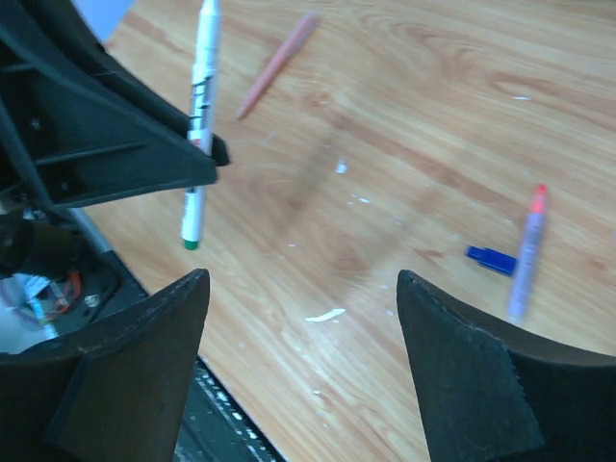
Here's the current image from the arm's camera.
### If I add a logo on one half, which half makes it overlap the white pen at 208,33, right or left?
left

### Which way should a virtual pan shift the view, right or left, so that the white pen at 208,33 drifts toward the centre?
left

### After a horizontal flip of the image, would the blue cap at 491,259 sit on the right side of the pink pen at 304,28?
no

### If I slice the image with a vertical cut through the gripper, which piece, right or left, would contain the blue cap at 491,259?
right

